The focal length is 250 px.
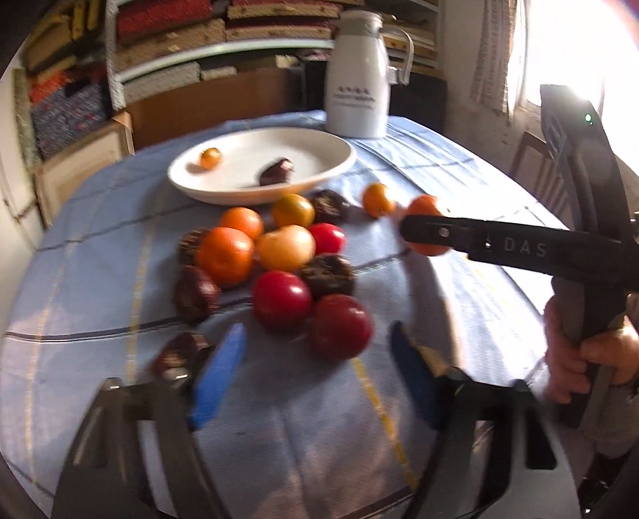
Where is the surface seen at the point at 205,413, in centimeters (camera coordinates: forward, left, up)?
(6.5, 3.7, -5.0)

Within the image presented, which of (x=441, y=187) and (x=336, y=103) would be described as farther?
(x=336, y=103)

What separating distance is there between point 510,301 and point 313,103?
47.33 inches

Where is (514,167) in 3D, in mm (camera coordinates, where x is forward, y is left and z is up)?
(559, -645, 312)

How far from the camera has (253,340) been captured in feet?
0.508

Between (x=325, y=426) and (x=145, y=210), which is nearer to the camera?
(x=325, y=426)

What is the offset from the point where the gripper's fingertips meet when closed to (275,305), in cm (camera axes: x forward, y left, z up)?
(1.3, 2.4, 1.0)

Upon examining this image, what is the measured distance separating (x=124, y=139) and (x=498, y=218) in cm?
133.1

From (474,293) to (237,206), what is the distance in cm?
26.1

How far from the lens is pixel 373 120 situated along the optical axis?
44.3cm

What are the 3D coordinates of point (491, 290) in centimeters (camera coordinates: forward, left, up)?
(18.5, -16.2, -2.6)

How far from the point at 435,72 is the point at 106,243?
1857 millimetres

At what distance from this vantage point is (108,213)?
0.271 m

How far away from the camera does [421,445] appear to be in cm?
10.3

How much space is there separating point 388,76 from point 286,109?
826mm

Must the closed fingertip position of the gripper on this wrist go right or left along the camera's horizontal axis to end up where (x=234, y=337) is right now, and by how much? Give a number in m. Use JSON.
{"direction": "left", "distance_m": 0.036}

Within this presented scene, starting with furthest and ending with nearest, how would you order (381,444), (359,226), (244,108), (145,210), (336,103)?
(244,108) > (336,103) > (145,210) > (359,226) > (381,444)

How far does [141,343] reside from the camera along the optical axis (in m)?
0.144

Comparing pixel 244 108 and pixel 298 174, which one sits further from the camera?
pixel 244 108

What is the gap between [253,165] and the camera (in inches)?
13.42

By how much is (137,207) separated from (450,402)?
1.273 ft

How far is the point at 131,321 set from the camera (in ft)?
0.512

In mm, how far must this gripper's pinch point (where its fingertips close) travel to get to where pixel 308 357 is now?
31

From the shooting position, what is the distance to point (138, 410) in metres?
0.055

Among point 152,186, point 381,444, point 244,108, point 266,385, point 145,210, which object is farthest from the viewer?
point 244,108

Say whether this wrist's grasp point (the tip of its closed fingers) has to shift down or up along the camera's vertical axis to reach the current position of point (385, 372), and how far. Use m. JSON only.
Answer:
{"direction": "down", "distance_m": 0.034}

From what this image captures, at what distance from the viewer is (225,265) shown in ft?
0.544
